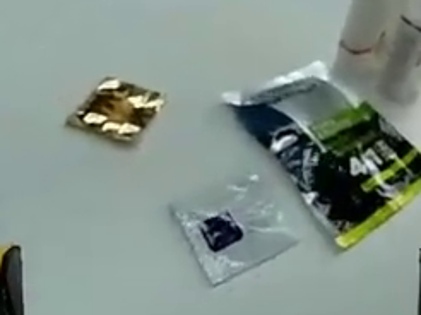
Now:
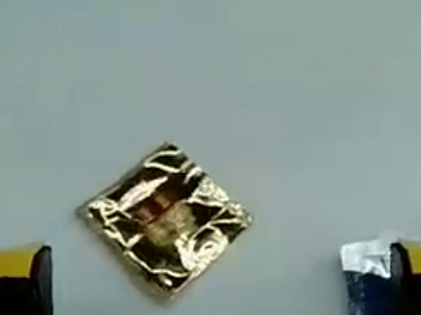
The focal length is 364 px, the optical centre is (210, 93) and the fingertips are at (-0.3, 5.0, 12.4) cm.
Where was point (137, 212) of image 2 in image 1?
[100, 109]
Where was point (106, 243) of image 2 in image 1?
[86, 129]
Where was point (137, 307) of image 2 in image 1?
[111, 154]
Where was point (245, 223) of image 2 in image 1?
[164, 100]
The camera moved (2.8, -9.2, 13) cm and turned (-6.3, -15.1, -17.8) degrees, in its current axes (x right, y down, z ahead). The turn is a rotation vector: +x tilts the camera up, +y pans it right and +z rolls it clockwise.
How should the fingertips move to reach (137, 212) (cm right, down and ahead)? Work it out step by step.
In image 1: (100, 109)
Lens distortion: small
Corrected for the turn = (100, 109) rotated by (6.3, 15.1, 17.8) degrees = (204, 51)
Parallax in y = 51 - 212 = -161 px
Pixels from centre = 51 - 93 = -42 px
Depth = (focal length * move down - pixels from centre * move ahead) / parallax = (364 * (-9.2) - (-42) * 13) / (-161) = (-3348.8 - (-546)) / (-161) = -2802.8 / (-161) = 17.4 cm
Right of the camera: about -3.7 cm
Down from the camera: about 6.0 cm
From the fingertips = (right, down, depth) - fingertips = (-3.7, 6.0, 17.4) - (-0.3, 5.0, 12.4) = (-3.4, 1.0, 5.0) cm
Between the fingers? no
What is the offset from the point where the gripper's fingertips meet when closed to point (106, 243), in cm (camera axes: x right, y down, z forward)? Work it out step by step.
In image 1: (86, 129)
Lens distortion: too large to triangulate
Depth by eye: about 15.7 cm
Right of the camera: about -4.9 cm
Down from the camera: about 7.1 cm
From the fingertips = (right, down, depth) - fingertips = (-4.9, 7.1, 15.7) - (-0.3, 5.0, 12.4) = (-4.6, 2.1, 3.3) cm
Between the fingers? no
